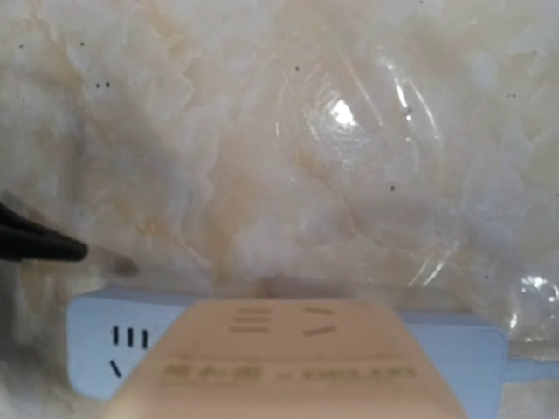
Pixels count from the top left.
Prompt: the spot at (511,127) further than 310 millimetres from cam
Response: no

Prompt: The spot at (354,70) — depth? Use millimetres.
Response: 182 millimetres, roughly.

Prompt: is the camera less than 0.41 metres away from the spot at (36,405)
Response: yes

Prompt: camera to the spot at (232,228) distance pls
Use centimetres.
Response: Roughly 19 centimetres.

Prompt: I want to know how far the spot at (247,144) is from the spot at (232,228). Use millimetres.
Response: Approximately 36 millimetres.

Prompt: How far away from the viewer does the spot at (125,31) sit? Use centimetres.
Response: Approximately 19 centimetres.

